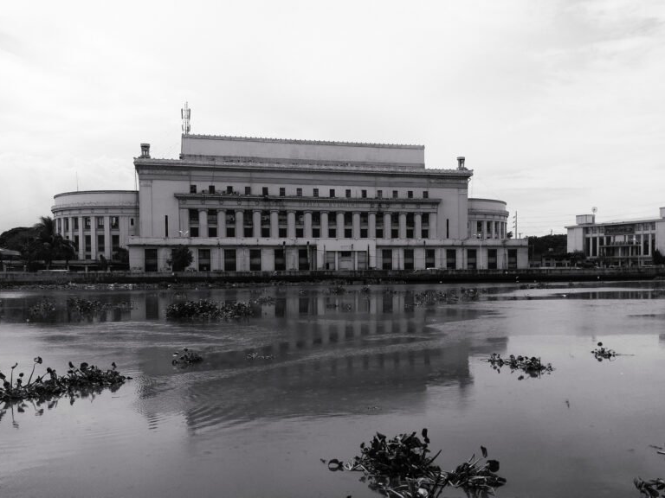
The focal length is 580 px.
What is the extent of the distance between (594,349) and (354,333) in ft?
31.6

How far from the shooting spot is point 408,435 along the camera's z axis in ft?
34.5

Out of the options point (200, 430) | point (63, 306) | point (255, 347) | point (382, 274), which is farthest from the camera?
point (382, 274)

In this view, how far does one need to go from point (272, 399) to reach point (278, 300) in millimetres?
31702

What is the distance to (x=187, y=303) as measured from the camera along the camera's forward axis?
34.4 metres

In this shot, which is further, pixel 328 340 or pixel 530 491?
pixel 328 340

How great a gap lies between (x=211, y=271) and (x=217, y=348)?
52.8 meters

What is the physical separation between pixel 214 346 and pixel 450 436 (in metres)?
13.1

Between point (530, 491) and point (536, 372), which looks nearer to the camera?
point (530, 491)

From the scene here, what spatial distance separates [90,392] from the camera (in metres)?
15.0

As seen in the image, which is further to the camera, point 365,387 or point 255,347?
point 255,347

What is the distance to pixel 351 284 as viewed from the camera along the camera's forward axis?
69.2 meters

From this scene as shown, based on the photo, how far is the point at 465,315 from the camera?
3205 cm

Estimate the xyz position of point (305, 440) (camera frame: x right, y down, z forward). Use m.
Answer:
(-0.50, 3.56, 10.88)

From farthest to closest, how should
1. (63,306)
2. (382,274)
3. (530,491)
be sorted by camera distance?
(382,274), (63,306), (530,491)

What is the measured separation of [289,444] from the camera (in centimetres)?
1066

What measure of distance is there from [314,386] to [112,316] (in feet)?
77.3

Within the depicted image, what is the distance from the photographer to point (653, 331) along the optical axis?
24.0 metres

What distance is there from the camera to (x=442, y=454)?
996 cm

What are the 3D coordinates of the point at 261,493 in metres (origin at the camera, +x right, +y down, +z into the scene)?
(-1.04, 3.62, 8.70)

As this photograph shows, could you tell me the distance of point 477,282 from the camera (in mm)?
75035

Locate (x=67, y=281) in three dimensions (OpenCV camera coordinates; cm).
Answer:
(-2964, 366, 6704)

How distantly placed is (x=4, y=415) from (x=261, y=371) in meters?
6.47
